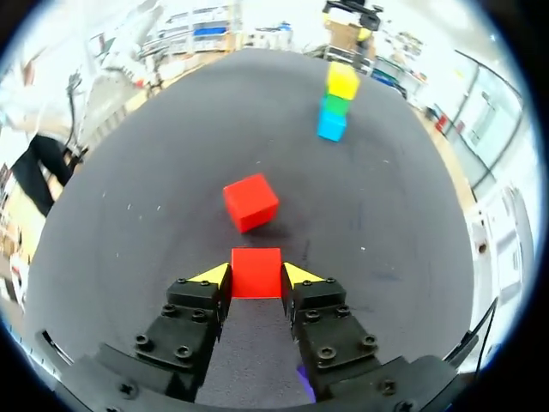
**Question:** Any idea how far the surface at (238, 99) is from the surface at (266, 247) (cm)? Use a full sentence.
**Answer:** The segment joining the surface at (238, 99) and the surface at (266, 247) has a length of 24.3cm.

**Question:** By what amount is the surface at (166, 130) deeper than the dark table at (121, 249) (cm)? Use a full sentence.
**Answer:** The depth of the surface at (166, 130) exceeds that of the dark table at (121, 249) by 9.1cm.

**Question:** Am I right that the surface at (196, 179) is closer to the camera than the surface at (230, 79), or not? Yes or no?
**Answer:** yes

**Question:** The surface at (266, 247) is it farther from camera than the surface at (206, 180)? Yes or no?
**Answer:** no

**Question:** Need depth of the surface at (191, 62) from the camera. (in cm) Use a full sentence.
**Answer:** From the lens, the surface at (191, 62) is about 244.3cm away.

